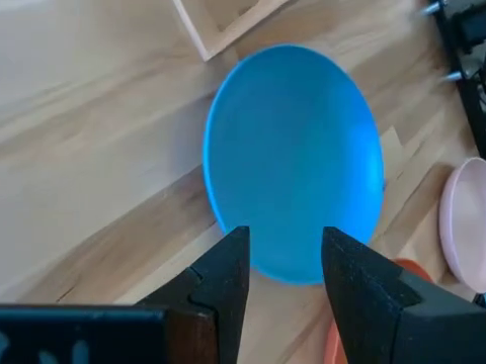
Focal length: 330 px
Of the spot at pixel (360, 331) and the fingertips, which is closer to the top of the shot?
the fingertips

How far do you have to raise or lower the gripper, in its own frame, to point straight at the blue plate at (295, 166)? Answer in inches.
1.2 down

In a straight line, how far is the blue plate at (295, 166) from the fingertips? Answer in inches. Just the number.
7.7

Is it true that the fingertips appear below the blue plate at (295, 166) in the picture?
yes

